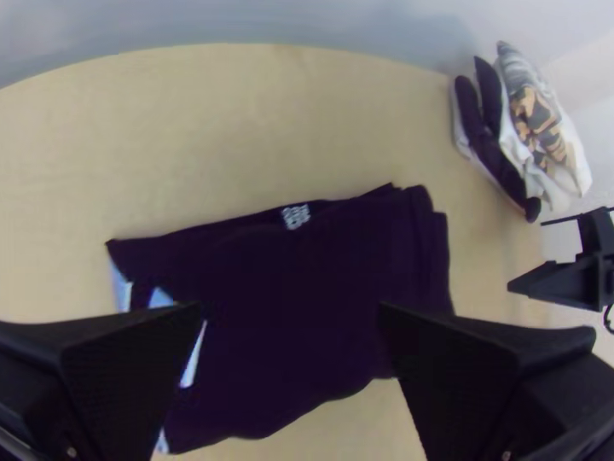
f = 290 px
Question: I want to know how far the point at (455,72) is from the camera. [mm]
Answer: It's roughly 642 millimetres from the lens.

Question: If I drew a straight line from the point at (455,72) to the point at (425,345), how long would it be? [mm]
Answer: My estimate is 821 millimetres.

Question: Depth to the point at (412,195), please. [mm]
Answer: Roughly 283 millimetres from the viewpoint.

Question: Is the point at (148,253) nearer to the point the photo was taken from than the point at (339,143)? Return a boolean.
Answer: True

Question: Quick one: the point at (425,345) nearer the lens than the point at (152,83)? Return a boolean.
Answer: True

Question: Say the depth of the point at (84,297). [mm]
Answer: 203 millimetres.

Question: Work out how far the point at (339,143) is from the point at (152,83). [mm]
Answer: Somewhere around 228 millimetres.

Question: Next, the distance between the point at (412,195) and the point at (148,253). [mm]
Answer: roughly 250 millimetres

